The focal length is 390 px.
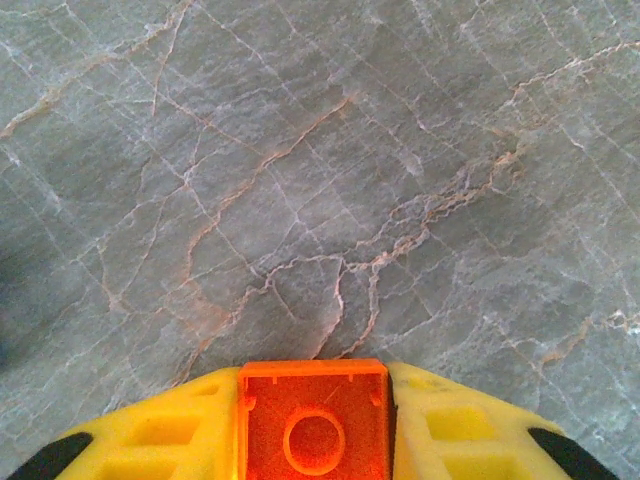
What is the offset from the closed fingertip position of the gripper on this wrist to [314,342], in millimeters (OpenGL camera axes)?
(-1, 10, -3)

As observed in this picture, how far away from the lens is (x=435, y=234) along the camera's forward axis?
10.1 centimetres

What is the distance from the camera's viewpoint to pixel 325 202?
10.1cm

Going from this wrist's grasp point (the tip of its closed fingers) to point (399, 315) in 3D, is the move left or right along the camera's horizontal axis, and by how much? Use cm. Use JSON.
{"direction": "right", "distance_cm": 2.0}

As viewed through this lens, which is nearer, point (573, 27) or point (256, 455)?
point (256, 455)

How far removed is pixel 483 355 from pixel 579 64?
83 millimetres

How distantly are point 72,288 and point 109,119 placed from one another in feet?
0.14

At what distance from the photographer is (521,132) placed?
10.4 cm

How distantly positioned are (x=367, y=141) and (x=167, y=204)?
54 mm

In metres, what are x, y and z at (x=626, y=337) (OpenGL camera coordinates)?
(0.079, -0.025, -0.099)

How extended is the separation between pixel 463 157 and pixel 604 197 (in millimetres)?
39

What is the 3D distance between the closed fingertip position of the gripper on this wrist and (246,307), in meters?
0.03

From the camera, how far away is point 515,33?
107 millimetres

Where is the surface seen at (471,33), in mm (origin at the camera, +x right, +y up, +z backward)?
(43, 57, -107)

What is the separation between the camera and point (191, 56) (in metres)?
0.10

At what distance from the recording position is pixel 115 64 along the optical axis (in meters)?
0.10

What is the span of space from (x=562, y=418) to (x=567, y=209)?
0.174 ft

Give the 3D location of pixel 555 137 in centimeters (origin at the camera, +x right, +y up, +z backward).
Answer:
(6.5, 2.8, -10.5)

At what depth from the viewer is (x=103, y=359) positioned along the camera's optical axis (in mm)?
95

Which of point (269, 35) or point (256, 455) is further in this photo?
point (269, 35)

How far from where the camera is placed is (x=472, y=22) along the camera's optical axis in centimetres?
10.7

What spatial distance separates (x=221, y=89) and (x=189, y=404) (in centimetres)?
7.7

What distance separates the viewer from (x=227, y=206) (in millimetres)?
100
